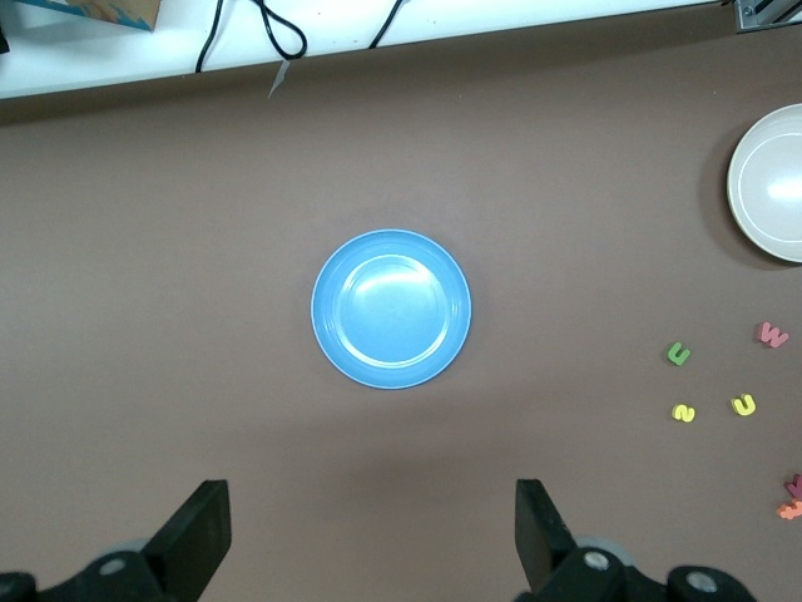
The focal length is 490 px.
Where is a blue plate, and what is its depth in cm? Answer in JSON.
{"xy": [391, 295], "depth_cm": 61.2}
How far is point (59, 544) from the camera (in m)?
0.624
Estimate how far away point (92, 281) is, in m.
0.624
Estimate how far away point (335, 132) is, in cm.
62.2
